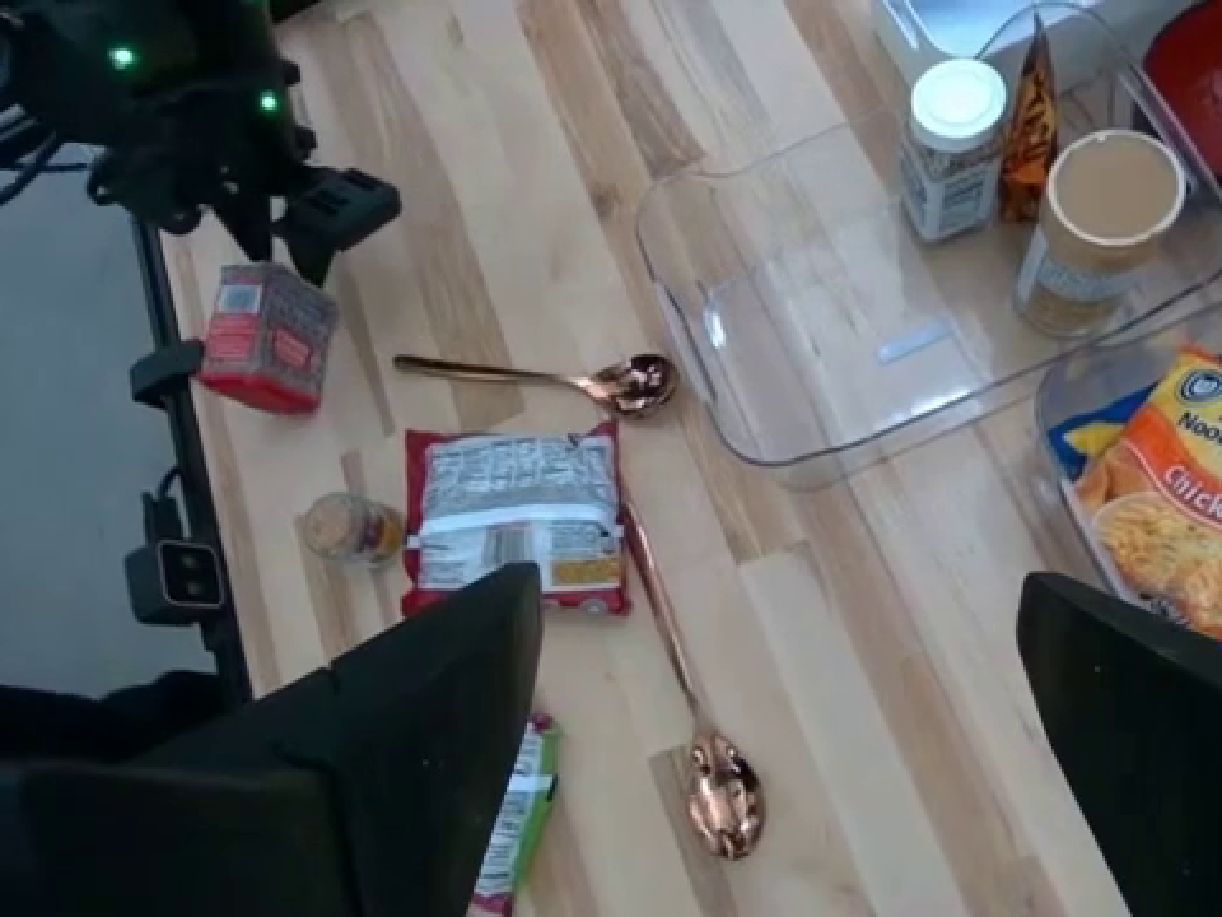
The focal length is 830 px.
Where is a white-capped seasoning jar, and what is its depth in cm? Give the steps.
Position in the image: (958, 92)
Opposite edges: (902, 144), (998, 156)
Span in the image = sqrt((998 - 902)^2 + (156 - 144)^2) = 97 px
Real span ≈ 4.9 cm
Depth = focal length * real span / span in the image = 830 * 4.9 / 97 = 41.9 cm
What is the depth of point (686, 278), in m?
0.534
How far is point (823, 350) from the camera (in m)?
0.503
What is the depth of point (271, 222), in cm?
49.8
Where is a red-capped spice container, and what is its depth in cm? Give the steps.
Position in the image: (276, 319)
Opposite edges: (254, 405), (285, 268)
Span in the image = sqrt((285 - 254)^2 + (405 - 268)^2) = 140 px
Real span ≈ 9.1 cm
Depth = focal length * real span / span in the image = 830 * 9.1 / 140 = 54.0 cm
